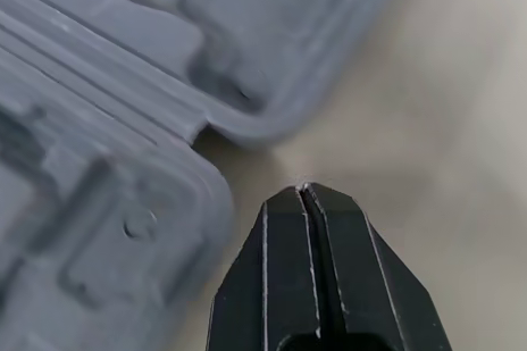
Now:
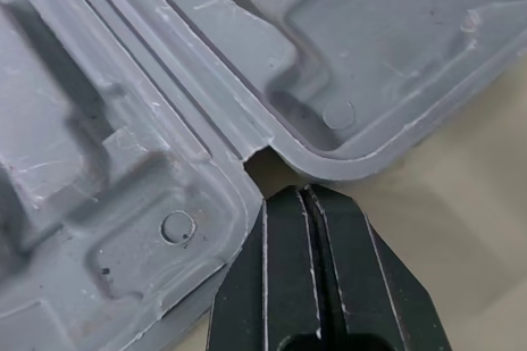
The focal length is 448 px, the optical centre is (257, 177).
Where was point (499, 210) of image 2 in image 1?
hidden
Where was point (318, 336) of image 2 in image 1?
on the gripper
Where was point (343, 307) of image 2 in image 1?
on the gripper
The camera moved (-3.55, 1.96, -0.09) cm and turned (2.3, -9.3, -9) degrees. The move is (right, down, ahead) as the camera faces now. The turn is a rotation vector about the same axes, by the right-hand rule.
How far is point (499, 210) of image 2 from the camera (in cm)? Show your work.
In image 1: hidden, so can't triangulate
Depth ≈ 10.1 cm
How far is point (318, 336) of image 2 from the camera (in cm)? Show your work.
In image 1: it moves with the camera, so can't triangulate
Depth ≈ 5.7 cm
